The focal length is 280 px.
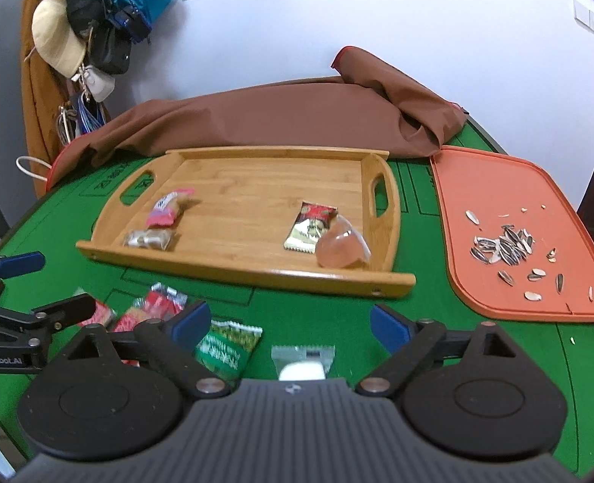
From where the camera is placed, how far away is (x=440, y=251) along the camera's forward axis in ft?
0.90

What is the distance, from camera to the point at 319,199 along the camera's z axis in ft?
1.10

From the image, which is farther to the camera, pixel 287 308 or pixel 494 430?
pixel 287 308

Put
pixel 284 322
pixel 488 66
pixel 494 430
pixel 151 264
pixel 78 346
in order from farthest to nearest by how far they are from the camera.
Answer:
pixel 488 66 → pixel 151 264 → pixel 284 322 → pixel 78 346 → pixel 494 430

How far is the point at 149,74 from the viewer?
90.1 centimetres

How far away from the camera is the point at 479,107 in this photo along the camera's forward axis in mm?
744

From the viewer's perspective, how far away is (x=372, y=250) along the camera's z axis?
256 millimetres

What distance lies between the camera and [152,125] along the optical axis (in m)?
0.46

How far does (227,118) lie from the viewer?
1.511 feet

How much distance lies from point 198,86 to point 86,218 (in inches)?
30.89

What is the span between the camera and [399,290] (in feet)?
0.73

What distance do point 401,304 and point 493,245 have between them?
14.3cm

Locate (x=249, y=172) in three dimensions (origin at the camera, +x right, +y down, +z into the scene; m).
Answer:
(-0.069, -0.099, 0.397)

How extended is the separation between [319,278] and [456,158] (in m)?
0.37

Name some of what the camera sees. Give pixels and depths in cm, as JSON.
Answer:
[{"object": "green packet", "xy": [226, 344], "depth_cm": 19.1}, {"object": "white candy", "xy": [302, 365], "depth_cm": 18.0}]

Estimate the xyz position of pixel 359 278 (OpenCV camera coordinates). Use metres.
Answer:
(0.050, 0.030, 0.221)

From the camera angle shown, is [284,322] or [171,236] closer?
[284,322]

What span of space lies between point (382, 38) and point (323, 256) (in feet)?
2.70
